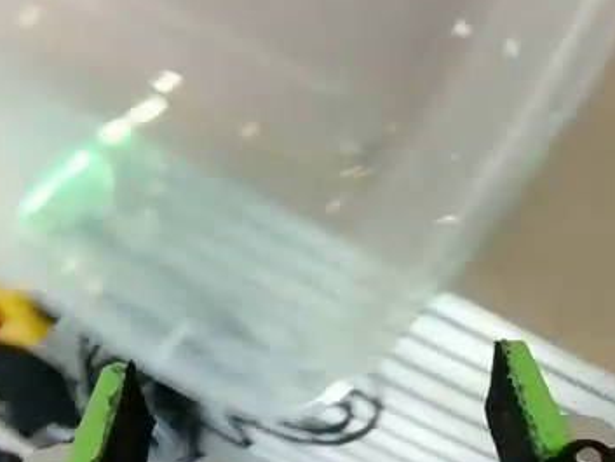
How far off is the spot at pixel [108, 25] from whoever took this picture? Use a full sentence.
Looking through the camera, the spot at pixel [108, 25] is about 24 cm away.

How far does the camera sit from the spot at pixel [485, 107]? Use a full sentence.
The distance between the lens and the spot at pixel [485, 107] is 20 cm.

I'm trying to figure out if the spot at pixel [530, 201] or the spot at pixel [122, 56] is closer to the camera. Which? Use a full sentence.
Measured from the camera, the closer of the spot at pixel [530, 201] and the spot at pixel [122, 56] is the spot at pixel [530, 201].

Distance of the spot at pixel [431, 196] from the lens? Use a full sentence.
The spot at pixel [431, 196] appears at a camera distance of 23 cm.

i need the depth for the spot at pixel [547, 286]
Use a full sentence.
From the lens, the spot at pixel [547, 286] is about 23 cm away.

